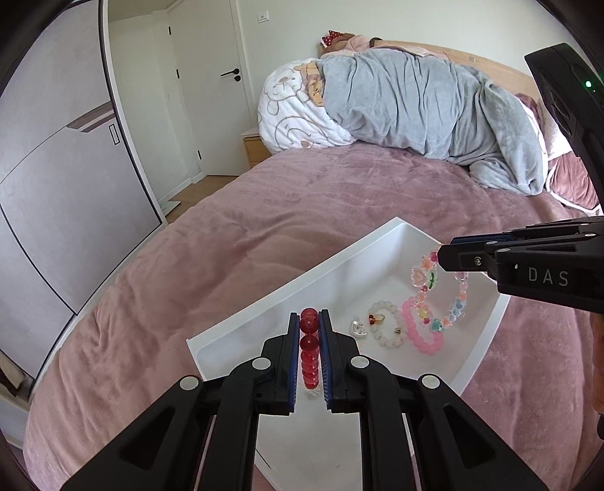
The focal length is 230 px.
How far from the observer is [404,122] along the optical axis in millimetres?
627

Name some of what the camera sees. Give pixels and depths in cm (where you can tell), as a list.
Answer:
- red bracelet (310, 349)
- tray (265, 301): 20.8 cm

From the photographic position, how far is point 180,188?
6.825ft

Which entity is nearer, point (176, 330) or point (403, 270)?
point (176, 330)

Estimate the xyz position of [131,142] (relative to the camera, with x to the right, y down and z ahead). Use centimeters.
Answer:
(-109.9, -74.7, 102.2)

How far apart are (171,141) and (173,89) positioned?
0.562 m

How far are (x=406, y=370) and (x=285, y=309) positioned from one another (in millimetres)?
166

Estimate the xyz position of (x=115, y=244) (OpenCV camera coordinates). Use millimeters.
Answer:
(-1212, -106, 1121)

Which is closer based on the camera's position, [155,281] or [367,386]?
[367,386]

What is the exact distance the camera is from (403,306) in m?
0.302

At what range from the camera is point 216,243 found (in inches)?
15.72

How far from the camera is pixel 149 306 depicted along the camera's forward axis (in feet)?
0.973

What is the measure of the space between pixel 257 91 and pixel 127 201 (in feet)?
3.964

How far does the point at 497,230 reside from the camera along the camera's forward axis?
37.4cm

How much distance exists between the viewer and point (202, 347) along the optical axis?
0.175 meters

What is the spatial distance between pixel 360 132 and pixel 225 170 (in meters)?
1.759

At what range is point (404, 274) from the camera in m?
0.326

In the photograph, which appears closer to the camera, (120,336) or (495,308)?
(495,308)
